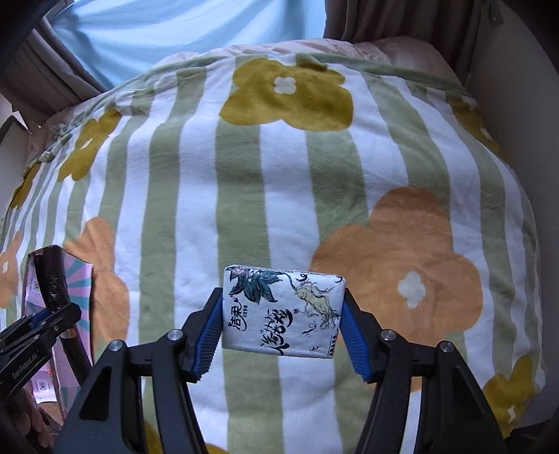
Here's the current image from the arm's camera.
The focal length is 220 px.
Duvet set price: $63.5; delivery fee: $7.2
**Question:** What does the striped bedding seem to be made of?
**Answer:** It seems to be made of fabric.

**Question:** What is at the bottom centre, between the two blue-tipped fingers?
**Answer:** a small patterned rectangular item

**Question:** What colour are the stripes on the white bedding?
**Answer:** sage green

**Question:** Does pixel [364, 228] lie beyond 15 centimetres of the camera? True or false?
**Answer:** True.

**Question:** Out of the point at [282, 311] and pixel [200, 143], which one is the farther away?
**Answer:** Pixel [200, 143].

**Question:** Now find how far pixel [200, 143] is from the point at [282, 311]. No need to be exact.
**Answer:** 34 centimetres.

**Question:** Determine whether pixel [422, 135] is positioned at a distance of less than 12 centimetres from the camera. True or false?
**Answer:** False.

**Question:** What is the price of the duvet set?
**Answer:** $63.5

